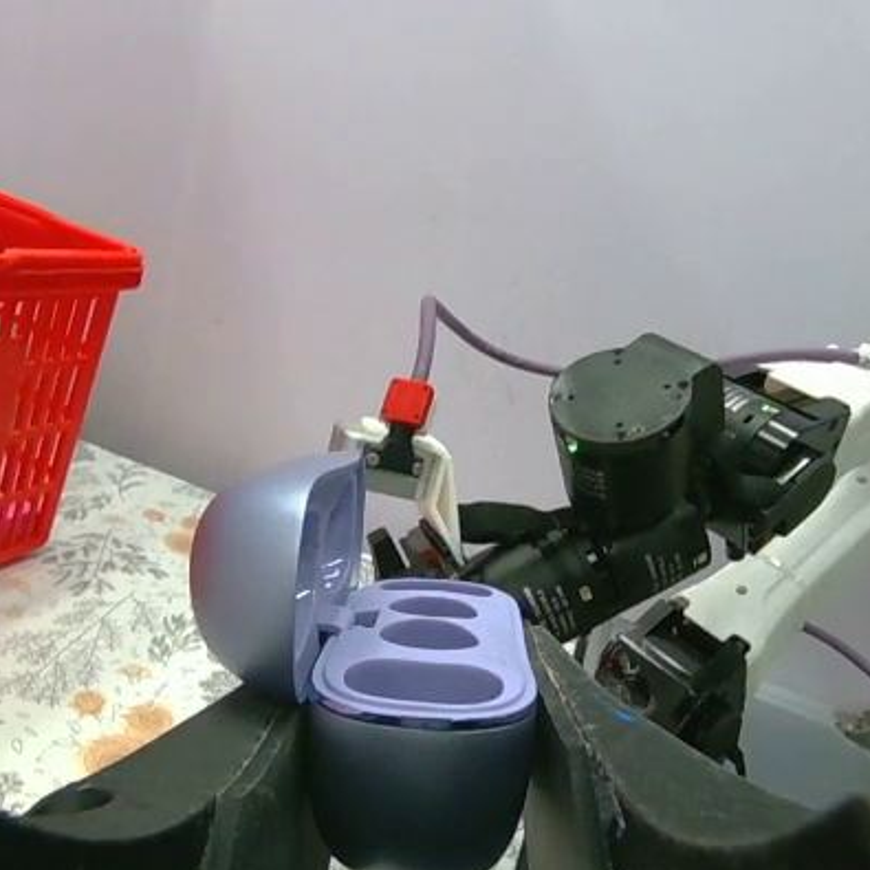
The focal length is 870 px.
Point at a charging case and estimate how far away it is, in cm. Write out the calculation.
Position in the image: (412, 670)
Opposite edges: (270, 471), (499, 855)
Apparent size = sqrt((499 - 270)^2 + (855 - 471)^2) = 447 px
True size: about 5.3 cm
Distance = focal length * true size / apparent size = 870 * 5.3 / 447 = 10.3 cm
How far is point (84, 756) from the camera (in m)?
0.495
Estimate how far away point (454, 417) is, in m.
0.813
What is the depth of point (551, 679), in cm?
11.5
